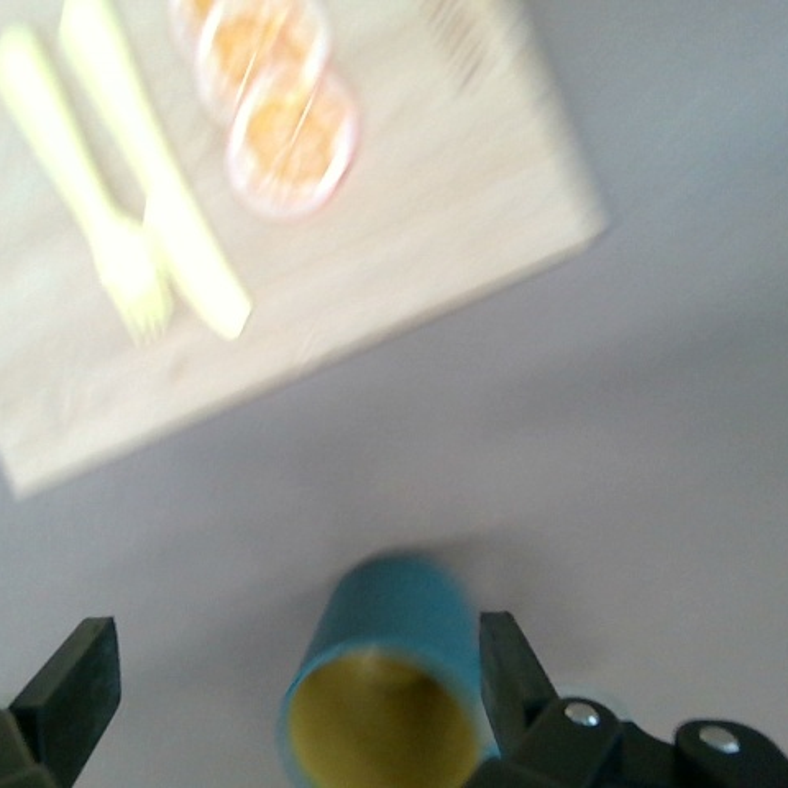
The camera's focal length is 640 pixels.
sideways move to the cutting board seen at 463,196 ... right 6.8 centimeters
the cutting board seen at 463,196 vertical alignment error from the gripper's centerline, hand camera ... up 13.6 centimeters
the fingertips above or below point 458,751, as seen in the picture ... above
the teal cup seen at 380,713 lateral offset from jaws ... right 3.1 centimeters
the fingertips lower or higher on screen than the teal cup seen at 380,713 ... higher
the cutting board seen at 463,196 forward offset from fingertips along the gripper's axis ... 14.3 centimeters
